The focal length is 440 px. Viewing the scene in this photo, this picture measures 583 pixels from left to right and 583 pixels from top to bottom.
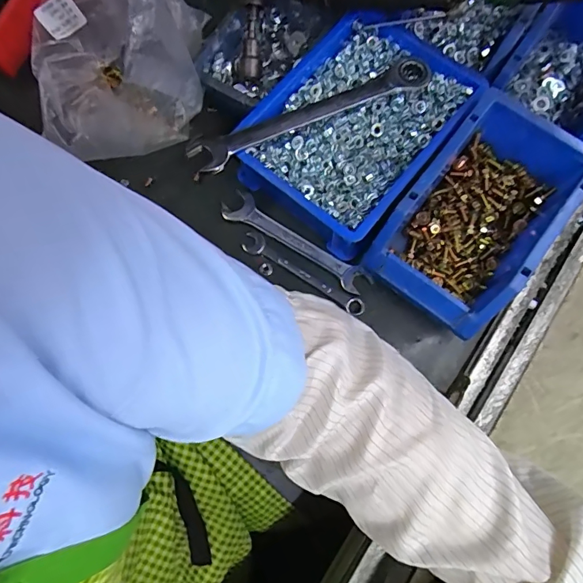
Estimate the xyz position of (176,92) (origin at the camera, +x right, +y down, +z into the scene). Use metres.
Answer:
(-0.103, -0.178, 0.396)

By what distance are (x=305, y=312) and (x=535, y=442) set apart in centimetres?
27.6

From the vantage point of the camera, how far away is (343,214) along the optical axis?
1.252 feet

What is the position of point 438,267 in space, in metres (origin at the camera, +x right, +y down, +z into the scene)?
(0.132, -0.022, 0.399)

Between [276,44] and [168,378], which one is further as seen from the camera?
[276,44]

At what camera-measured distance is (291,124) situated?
385mm

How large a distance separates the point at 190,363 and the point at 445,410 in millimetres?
163

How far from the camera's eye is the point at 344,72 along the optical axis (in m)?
0.412

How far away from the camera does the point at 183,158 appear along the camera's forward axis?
1.421 feet

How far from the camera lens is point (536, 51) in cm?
44.0

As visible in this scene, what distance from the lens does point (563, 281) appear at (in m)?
0.421

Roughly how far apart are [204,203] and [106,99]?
0.136 meters

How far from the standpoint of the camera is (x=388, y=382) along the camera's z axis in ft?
0.813

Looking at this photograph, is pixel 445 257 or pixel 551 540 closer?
pixel 551 540

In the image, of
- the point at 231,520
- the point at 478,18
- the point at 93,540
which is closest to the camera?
the point at 93,540

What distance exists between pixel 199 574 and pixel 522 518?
0.407 metres

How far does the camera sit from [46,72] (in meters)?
0.407

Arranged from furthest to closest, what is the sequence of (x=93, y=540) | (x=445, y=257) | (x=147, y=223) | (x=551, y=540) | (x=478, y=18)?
(x=478, y=18) → (x=445, y=257) → (x=551, y=540) → (x=93, y=540) → (x=147, y=223)

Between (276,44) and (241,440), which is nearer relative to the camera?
(241,440)

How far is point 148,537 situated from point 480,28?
2.016ft

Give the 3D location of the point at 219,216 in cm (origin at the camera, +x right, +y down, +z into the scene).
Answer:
(-7.0, -7.3, 43.3)

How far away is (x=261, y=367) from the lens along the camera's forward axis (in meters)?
0.204

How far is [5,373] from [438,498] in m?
0.219
